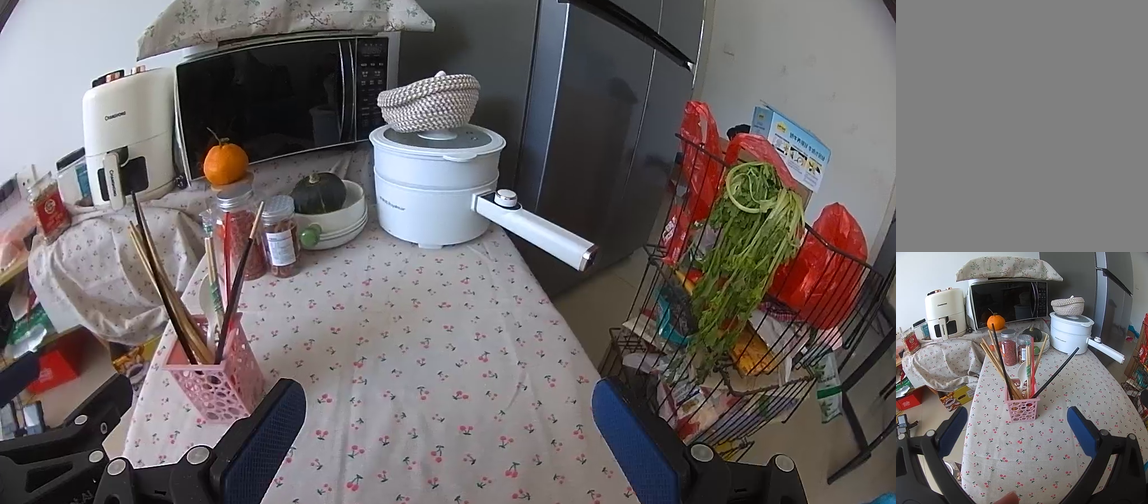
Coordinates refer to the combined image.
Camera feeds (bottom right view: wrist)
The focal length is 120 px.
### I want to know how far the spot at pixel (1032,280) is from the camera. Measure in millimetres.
The depth is 510mm.

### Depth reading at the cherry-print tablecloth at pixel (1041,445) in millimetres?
I'd say 263mm.

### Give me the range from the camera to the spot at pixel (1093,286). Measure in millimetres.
The depth is 438mm.

